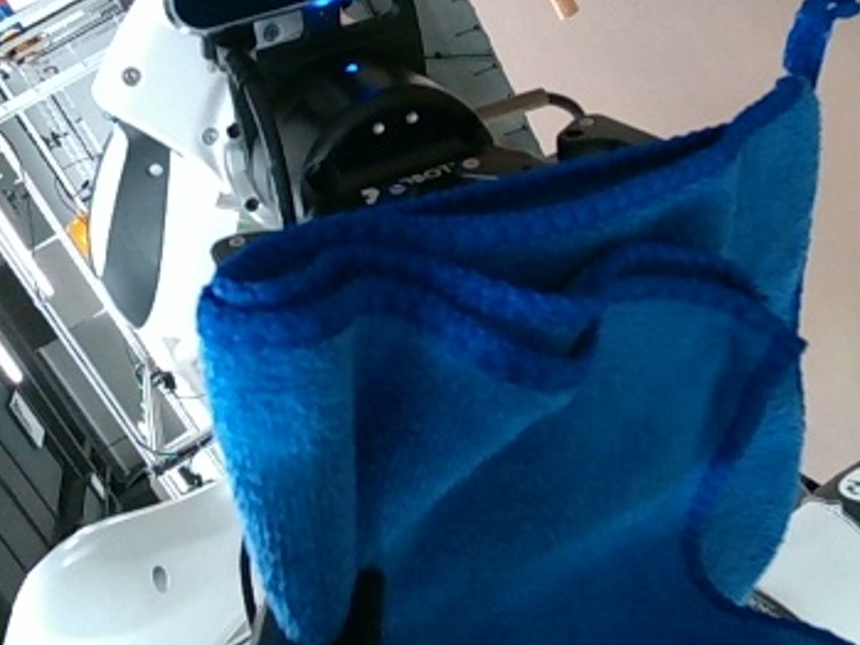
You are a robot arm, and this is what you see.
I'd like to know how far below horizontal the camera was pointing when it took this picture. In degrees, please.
about 8 deg
